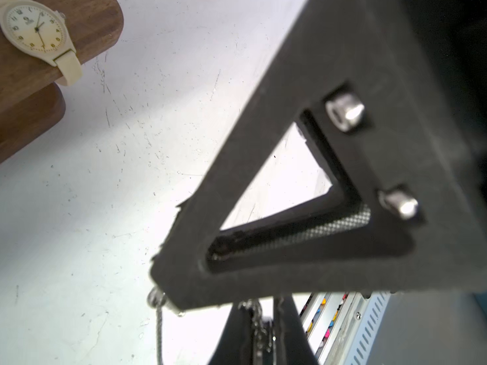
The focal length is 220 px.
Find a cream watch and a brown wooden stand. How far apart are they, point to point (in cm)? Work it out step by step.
Cream watch: at (32, 25), depth ≈ 14.4 cm
Brown wooden stand: at (8, 96), depth ≈ 14.3 cm
Difference in the image plane ≈ 4.6 cm
Depth difference = 14.4 - 14.3 = 0.1 cm
Straight-line distance = sqrt(difference in the image plane^2 + depth difference^2) = sqrt(4.6^2 + 0.1^2) = 4.6 cm
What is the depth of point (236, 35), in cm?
36.3
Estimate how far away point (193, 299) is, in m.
0.061
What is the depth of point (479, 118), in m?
0.040
